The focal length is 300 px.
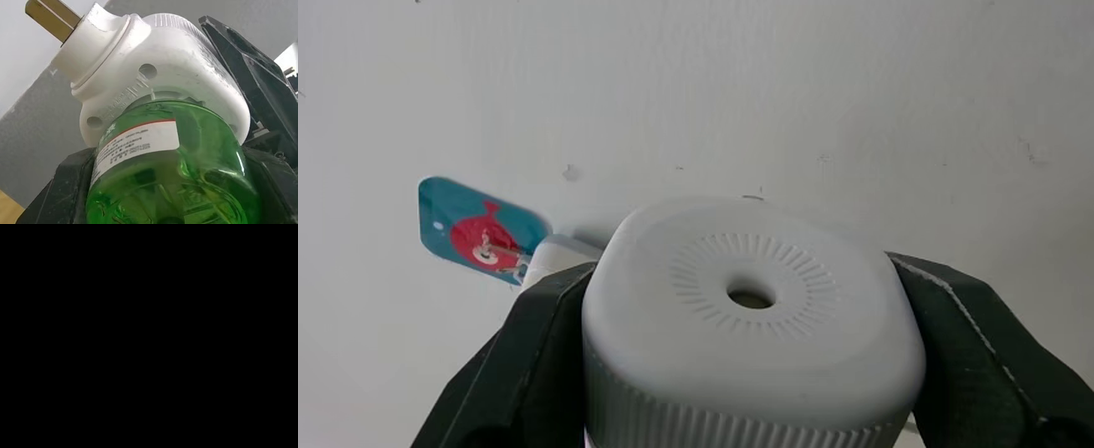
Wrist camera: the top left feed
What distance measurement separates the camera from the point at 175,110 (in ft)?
0.254

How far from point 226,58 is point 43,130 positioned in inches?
25.23

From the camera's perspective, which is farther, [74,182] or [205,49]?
[205,49]

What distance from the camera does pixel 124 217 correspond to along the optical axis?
0.070 meters

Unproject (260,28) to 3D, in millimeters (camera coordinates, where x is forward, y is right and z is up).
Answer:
(696, 255, 190)

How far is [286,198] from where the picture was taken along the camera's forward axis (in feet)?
0.205

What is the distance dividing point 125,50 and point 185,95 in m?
0.023

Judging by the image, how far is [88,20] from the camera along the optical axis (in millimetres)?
87

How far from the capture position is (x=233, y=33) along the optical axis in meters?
0.117

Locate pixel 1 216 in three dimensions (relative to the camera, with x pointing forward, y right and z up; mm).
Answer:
(429, -222, -156)

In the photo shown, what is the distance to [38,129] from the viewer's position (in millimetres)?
684

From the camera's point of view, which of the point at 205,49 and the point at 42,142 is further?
the point at 42,142

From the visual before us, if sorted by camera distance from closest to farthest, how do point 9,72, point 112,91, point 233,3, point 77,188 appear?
point 77,188 < point 112,91 < point 9,72 < point 233,3

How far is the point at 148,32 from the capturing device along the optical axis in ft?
0.302

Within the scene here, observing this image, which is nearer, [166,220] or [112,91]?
[166,220]

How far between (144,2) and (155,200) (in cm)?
61.8

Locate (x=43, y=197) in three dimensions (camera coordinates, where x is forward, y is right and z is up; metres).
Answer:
(0.066, -0.024, -0.020)

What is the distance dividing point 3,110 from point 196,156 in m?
0.659

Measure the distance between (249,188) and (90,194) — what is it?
1.43 inches

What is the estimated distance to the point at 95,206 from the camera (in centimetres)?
6.7

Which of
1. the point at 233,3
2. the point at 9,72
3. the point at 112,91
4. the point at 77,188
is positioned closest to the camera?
the point at 77,188

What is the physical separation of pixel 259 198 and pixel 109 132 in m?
0.041

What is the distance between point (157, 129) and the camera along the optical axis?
0.070 m
